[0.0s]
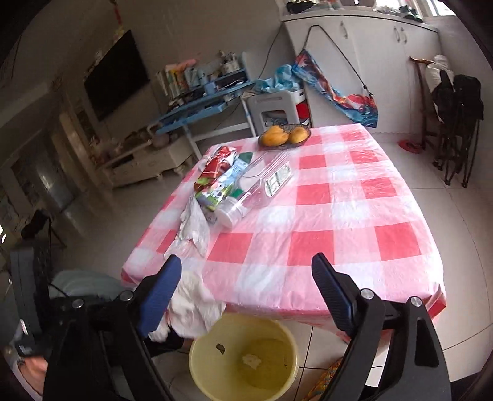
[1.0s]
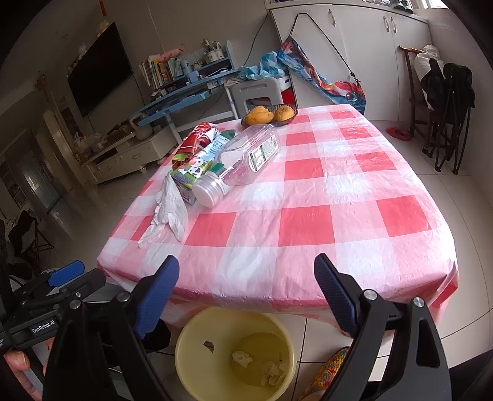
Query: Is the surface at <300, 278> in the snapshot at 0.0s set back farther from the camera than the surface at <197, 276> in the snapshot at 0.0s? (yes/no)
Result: no
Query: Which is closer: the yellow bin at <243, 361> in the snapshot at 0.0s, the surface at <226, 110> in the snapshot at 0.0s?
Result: the yellow bin at <243, 361> in the snapshot at 0.0s
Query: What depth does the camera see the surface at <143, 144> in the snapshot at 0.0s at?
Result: 153.1 centimeters
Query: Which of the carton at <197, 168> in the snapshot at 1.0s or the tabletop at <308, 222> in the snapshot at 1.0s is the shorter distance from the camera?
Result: the tabletop
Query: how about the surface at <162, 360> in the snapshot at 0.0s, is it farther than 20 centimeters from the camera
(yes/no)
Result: yes
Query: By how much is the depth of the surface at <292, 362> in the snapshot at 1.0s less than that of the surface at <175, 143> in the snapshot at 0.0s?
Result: 132.1 centimeters
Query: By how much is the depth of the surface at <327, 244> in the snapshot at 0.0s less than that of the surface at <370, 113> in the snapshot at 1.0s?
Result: 81.8 centimeters
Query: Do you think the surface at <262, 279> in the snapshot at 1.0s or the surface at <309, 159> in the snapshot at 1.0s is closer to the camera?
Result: the surface at <262, 279> in the snapshot at 1.0s
